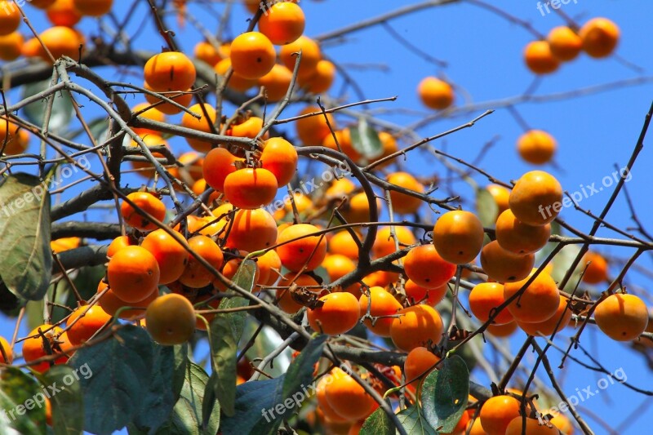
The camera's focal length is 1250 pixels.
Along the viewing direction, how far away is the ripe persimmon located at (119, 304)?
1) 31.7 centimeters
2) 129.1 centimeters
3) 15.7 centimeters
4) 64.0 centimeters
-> 2) 129.1 centimeters
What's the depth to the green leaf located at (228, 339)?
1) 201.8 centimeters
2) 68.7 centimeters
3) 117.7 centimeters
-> 3) 117.7 centimeters
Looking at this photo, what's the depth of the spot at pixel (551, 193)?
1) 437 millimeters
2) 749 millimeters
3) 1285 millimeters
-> 3) 1285 millimeters
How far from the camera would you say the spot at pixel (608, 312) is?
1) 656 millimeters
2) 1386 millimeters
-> 2) 1386 millimeters
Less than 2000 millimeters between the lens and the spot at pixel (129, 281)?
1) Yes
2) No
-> 1) Yes
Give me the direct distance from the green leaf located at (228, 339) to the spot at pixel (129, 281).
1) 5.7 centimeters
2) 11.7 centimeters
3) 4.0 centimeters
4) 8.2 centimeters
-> 2) 11.7 centimeters
